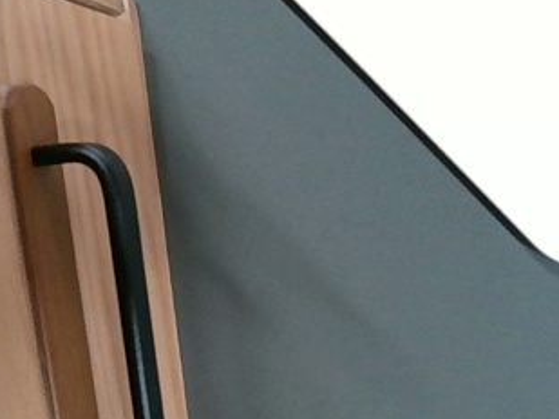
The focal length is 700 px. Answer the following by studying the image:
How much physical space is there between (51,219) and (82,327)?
44mm

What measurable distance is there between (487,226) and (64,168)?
19.8cm

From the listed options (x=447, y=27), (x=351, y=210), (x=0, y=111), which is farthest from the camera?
(x=351, y=210)

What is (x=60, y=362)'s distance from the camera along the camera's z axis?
0.241 meters

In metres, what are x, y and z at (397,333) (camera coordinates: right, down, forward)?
(0.058, 0.063, 0.356)

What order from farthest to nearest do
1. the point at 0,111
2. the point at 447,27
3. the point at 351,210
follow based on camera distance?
the point at 351,210, the point at 447,27, the point at 0,111

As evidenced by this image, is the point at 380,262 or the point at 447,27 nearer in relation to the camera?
the point at 447,27

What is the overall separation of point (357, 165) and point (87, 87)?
135 millimetres

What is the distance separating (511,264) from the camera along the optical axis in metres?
0.342

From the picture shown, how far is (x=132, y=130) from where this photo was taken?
0.338 metres

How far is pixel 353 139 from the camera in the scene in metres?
0.350

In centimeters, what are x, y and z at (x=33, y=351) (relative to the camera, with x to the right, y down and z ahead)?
(-8.3, 4.8, 22.5)

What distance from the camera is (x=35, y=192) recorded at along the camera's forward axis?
0.787 feet

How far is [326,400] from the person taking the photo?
14.44 inches

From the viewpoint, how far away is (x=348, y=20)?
34.0 cm

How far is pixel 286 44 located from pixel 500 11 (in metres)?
0.096

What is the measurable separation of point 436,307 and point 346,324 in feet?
0.147

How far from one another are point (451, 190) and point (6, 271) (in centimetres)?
21.4

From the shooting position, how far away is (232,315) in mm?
372

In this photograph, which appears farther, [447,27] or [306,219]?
[306,219]

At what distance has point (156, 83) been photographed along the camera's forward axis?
0.366 meters

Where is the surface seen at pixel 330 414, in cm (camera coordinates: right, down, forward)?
(2.6, 10.9, 36.8)
